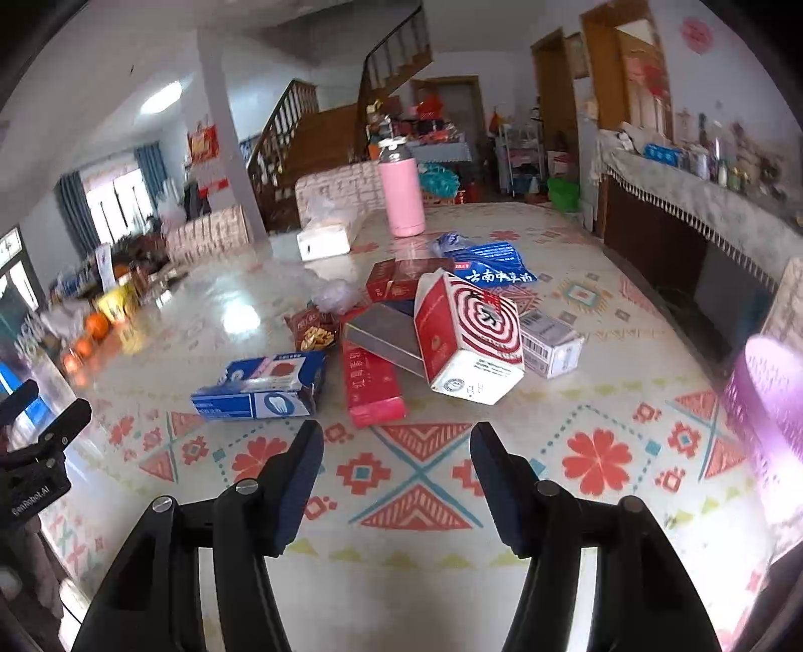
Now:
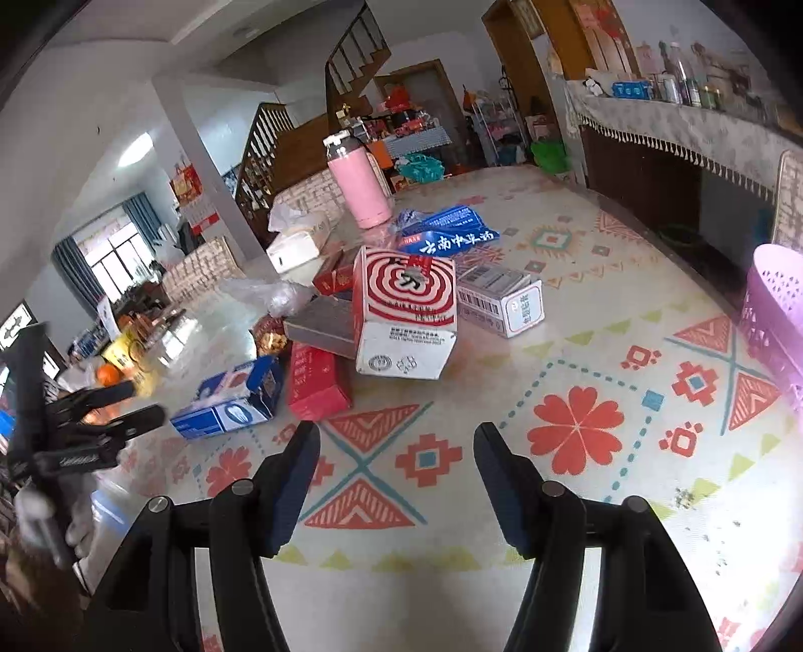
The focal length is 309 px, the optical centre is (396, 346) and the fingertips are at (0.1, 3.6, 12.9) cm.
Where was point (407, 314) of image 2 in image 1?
[490, 348]
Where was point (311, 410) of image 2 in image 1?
[370, 414]
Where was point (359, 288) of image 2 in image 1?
[441, 312]
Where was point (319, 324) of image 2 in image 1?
[382, 333]
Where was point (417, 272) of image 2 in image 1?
[492, 309]
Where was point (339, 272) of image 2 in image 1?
[395, 283]
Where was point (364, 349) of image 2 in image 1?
[448, 371]
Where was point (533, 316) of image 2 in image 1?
[569, 364]
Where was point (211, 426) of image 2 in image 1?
[241, 410]
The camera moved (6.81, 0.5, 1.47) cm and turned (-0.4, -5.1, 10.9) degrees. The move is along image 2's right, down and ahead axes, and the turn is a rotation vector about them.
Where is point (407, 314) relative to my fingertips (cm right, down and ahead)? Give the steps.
Match in image 1: (490, 348)
Lens distortion: small
With the camera's turn undone = (490, 348) rotated by (0.4, 5.1, -10.9) degrees = (519, 325)
Disparity in x = 519 - 407 = 112 px
Pixels from centre = 519 - 396 = 123 px
Depth = (focal length * move right - pixels from centre * move ahead) / disparity = (309 * 6.81 - 123 * 1.47) / 112 = (2104.29 - 180.81) / 112 = 1923.48 / 112 = 17.2 cm
Right of the camera = (x - centre x) * depth / focal length = (407 - 396) * 17.2 / 309 = 0.6 cm
Down from the camera = (y - centre y) * depth / focal length = (314 - 346) * 17.2 / 309 = -1.8 cm
From the fingertips = (right, down, depth) - fingertips = (0.6, -1.8, 17.2) - (0.1, 3.6, 12.9) = (0.5, -5.4, 4.3) cm
Between the fingers? no
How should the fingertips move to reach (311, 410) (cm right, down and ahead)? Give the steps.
Match in image 1: (370, 414)
Lens distortion: small
With the camera's turn undone = (370, 414) rotated by (0.4, 5.1, -10.9) degrees = (410, 413)
Disparity in x = 410 - 311 = 99 px
Pixels from centre = 410 - 396 = 14 px
Depth = (focal length * move right - pixels from centre * move ahead) / disparity = (309 * 6.81 - 14 * 1.47) / 99 = (2104.29 - 20.58) / 99 = 2083.71 / 99 = 21.0 cm
Right of the camera ≈ -6.0 cm
Down from the camera ≈ 4.5 cm
From the fingertips = (right, down, depth) - fingertips = (-6.0, 4.5, 21.0) - (0.1, 3.6, 12.9) = (-6.1, 0.9, 8.1) cm
Between the fingers? no
